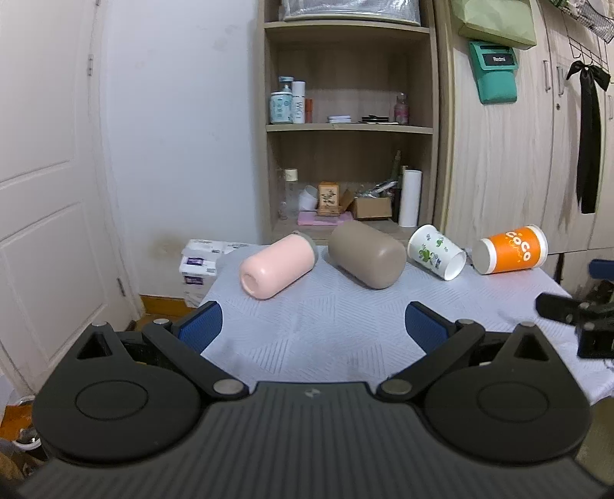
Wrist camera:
Input: what is distance of the wider tan cup at (367, 254) to the camera
Output: 38.5 cm
Input: In terms of depth, which comes first from the camera: the orange paper cup at (512, 250) or the worktop at (326, 330)?
Output: The worktop
Input: How far does the camera sit from the pink cup at (278, 266)?
Output: 38.4 cm
Input: Between the spot at (395, 134) and the white paper cup at (435, 251), which is further from where the shot was taken?
Output: The spot at (395, 134)
Input: How far away from the viewer does the spot at (344, 427) sit?
Output: 4.8 cm
Input: 200 cm: is the spot at (192, 259) farther than that from the camera? (Y/N)
Output: N
Input: Could you tell me how far apart the spot at (69, 261) and the spot at (192, 259) really are?
Output: 62.7 cm
Input: Depth to the spot at (69, 261), please.
Output: 91.3 cm
